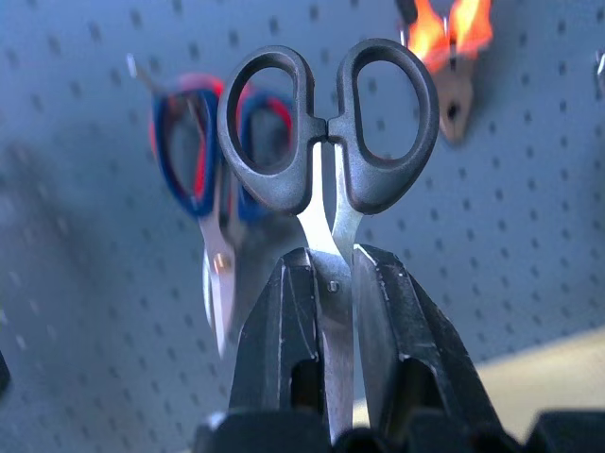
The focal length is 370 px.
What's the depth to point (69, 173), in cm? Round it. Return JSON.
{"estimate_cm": 26}
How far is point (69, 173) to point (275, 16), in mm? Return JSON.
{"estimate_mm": 179}
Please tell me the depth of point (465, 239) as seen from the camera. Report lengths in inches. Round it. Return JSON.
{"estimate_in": 12}
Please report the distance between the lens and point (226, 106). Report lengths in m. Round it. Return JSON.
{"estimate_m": 0.11}
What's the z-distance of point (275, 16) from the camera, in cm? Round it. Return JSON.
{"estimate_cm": 24}
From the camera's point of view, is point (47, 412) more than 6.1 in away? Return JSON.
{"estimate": true}
